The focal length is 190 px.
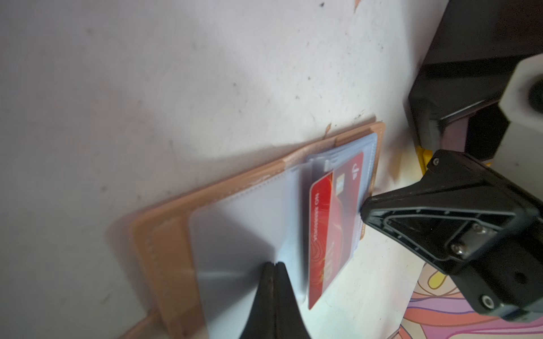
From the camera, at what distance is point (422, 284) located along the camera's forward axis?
0.662 metres

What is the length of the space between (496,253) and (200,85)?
0.202m

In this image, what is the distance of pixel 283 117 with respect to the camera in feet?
0.276

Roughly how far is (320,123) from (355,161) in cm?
3.4

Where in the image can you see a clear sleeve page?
(240, 234)

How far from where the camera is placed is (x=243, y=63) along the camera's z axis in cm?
6.7

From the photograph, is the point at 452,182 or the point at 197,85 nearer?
the point at 197,85

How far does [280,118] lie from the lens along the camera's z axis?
0.084 meters

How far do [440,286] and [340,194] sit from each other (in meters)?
0.822

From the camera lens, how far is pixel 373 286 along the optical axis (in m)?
0.271

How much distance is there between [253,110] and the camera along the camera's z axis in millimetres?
74

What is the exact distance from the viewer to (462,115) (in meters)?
0.142

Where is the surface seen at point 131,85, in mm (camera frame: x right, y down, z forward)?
(-37, -20, 50)

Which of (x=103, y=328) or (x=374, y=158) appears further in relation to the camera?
(x=374, y=158)

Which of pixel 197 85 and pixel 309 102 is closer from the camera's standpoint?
pixel 197 85

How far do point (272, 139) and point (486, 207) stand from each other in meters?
0.135

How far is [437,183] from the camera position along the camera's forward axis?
13.3cm

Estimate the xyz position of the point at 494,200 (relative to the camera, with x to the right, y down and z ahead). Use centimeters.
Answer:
(13.4, 1.9, 11.4)
